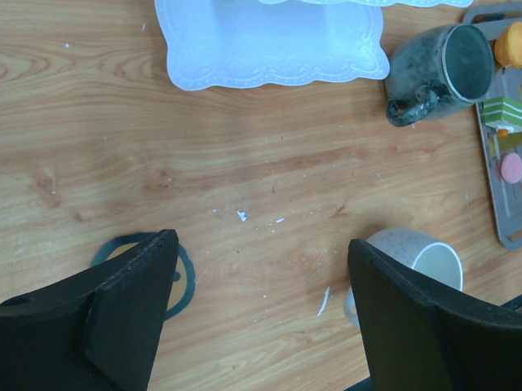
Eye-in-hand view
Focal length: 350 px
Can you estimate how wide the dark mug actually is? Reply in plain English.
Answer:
A gripper closing on the dark mug needs an opening of about 0.111 meters.
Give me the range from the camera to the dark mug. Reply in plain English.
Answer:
From the viewpoint of this photo, the dark mug is 0.345 meters away.
